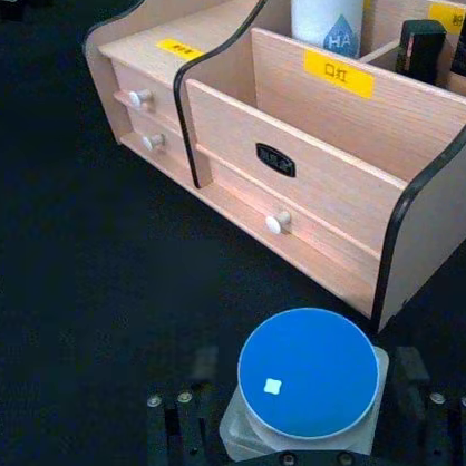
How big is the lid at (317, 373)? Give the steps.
Actual size ~ 5.2 cm
Endpoints: (239, 373), (378, 373)
Apparent size = 378 - 239 = 139 px
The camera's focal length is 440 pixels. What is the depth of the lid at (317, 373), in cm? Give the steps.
Depth = focal length * actual size / apparent size = 440 * 5.2 / 139 = 16.5 cm
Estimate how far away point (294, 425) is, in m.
0.15
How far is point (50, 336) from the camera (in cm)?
24.4
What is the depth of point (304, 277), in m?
0.27
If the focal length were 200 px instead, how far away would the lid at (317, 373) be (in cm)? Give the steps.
Depth = focal length * actual size / apparent size = 200 * 5.2 / 139 = 7.5 cm
